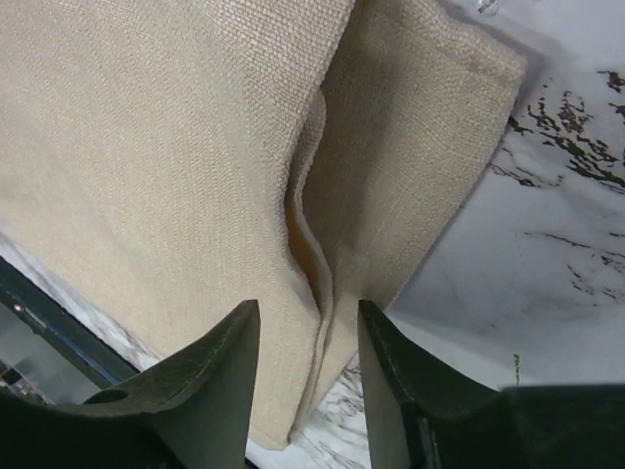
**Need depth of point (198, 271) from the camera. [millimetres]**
199 millimetres

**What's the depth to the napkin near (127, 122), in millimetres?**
171 millimetres

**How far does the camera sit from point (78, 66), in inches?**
6.6 inches

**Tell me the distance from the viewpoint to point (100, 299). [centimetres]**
27.9 centimetres

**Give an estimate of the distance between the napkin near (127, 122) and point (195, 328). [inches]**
4.3 inches

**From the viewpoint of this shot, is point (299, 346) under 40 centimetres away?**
Yes

